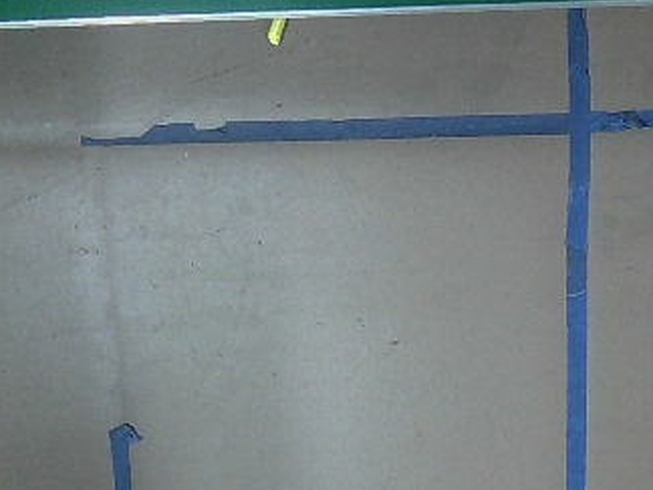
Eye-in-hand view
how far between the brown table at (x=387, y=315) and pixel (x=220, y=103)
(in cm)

Straight line: 13.6 centimetres.

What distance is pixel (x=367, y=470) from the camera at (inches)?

It's roughly 19.6 inches from the lens.

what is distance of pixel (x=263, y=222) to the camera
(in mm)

Maybe 486 millimetres.

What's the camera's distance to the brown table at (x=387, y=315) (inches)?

About 18.9 inches.

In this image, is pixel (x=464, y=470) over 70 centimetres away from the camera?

no

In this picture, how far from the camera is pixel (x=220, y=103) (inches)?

18.9 inches, roughly.

